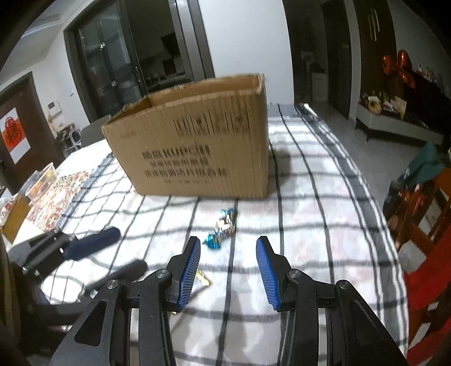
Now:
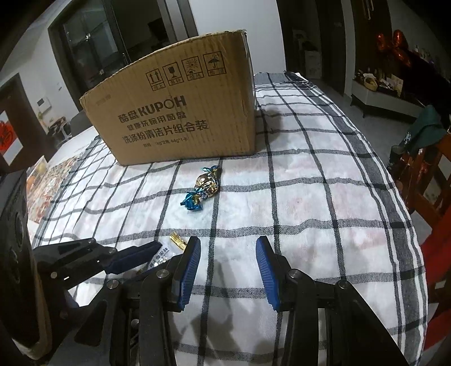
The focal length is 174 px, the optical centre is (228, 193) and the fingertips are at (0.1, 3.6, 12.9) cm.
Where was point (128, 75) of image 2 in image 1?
[156, 118]
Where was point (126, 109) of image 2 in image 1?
[151, 148]
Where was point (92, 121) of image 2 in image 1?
[112, 149]
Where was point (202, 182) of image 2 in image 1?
[221, 224]
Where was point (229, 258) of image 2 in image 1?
[243, 290]
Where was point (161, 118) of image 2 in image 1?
[184, 162]
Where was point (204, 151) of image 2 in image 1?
[221, 193]
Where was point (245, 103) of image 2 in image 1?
[263, 156]
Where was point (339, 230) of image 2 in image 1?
[334, 269]
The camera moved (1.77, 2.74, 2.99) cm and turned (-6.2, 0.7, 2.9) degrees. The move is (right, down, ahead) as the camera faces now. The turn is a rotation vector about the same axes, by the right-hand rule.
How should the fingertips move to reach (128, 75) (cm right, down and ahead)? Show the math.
Same point in image 1: (156, 118)
Lens distortion: too large to triangulate
Depth ~ 13.1 cm
Right of the camera ~ -10.6 cm
Down from the camera ~ -12.8 cm
Offset = (right, down, depth) - fingertips = (-10.6, -12.8, 13.1) - (0.1, 3.6, 12.9) = (-10.7, -16.4, 0.2) cm
Between the fingers? no
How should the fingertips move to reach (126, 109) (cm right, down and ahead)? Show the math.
Same point in image 1: (151, 148)
Lens distortion: too large to triangulate
Depth ~ 16.8 cm
Right of the camera ~ -12.4 cm
Down from the camera ~ -10.4 cm
Offset = (right, down, depth) - fingertips = (-12.4, -10.4, 16.8) - (0.1, 3.6, 12.9) = (-12.5, -14.0, 3.9) cm
Between the fingers? no
